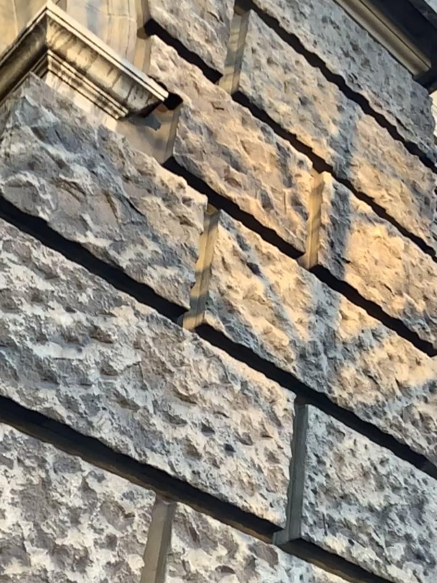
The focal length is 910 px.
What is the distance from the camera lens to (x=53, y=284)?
2.29 meters

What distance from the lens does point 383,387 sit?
3.12 metres

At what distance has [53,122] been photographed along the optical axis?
255 centimetres

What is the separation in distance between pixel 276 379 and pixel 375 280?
0.80 metres

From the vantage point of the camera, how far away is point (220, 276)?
279 cm

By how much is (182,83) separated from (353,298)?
94 cm

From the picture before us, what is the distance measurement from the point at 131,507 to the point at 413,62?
2.97m

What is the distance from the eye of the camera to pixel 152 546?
217 centimetres

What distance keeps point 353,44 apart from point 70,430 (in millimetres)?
2560

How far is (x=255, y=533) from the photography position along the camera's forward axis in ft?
7.93

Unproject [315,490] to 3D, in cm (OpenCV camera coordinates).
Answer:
(29, 59, 266)

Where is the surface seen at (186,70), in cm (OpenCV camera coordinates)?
(-11, -74, 312)

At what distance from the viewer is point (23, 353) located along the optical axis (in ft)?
7.03

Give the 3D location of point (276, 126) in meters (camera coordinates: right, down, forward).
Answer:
(0.21, -0.60, 3.34)

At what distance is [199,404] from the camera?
2480 millimetres

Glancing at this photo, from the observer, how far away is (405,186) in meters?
3.84
